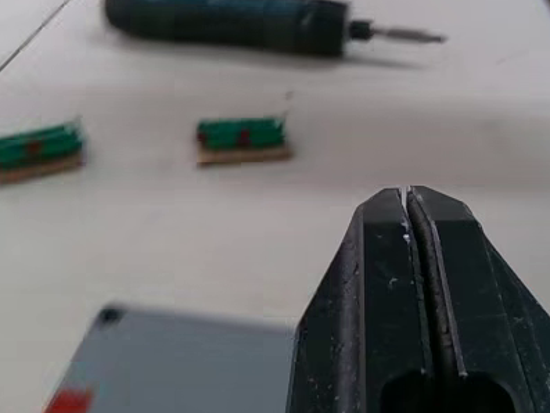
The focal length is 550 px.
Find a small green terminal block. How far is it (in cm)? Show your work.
Location: (42, 151)
Opposite edges: (28, 132), (36, 176)
Size in the image = √((36 - 28)² + (176 - 132)²) = 45 px
Real size ≈ 2.3 cm
Depth = focal length × real size / size in the image = 550 × 2.3 / 45 = 28.1 cm
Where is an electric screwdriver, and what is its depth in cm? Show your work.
Location: (291, 24)
Opposite edges: (105, 7), (444, 38)
Size in the image = √((444 - 105)² + (38 - 7)²) = 340 px
Real size ≈ 24.3 cm
Depth = focal length × real size / size in the image = 550 × 24.3 / 340 = 39.3 cm
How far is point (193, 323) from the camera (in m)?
0.164
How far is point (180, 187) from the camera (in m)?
0.282
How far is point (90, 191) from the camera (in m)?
0.277
